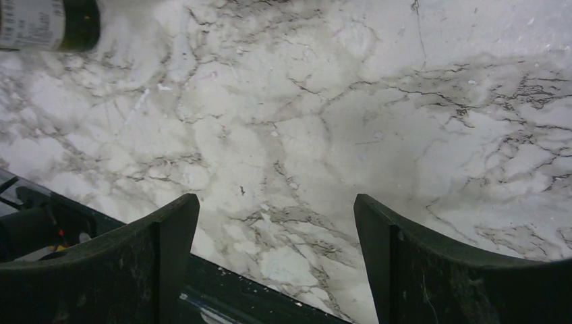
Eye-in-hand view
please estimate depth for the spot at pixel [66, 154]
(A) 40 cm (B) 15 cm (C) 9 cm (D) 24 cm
(A)

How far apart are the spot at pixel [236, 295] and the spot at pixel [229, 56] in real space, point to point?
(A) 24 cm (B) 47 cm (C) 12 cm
(A)

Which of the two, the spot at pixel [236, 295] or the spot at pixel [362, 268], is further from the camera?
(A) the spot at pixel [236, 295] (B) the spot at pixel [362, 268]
(A)

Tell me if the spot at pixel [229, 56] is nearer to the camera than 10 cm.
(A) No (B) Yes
(A)

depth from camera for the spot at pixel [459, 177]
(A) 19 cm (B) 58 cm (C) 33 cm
(A)

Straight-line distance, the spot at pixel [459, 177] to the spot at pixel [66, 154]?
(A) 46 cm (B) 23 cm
(A)

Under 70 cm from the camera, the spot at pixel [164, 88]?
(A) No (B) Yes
(B)

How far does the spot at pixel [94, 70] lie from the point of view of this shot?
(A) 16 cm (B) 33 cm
(B)

